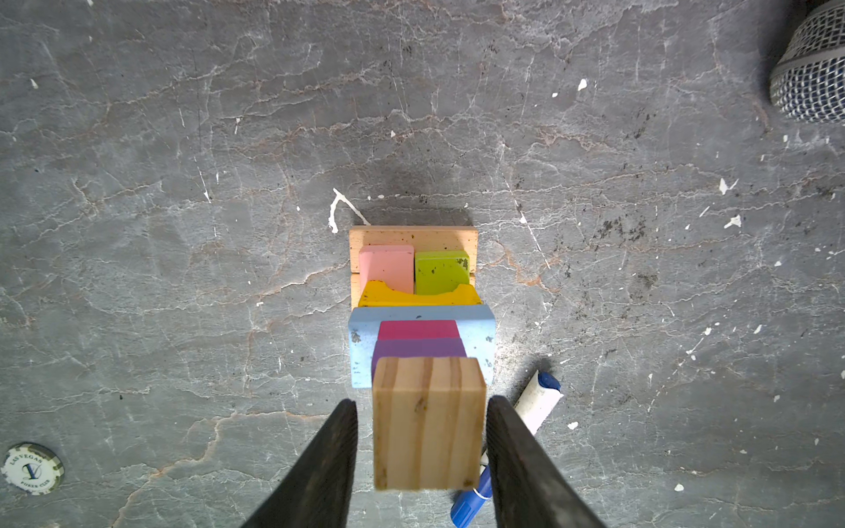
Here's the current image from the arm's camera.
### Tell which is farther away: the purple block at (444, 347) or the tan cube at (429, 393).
the purple block

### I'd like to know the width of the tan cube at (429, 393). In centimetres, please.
2.9 cm

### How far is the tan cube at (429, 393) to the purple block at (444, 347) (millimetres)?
26 mm

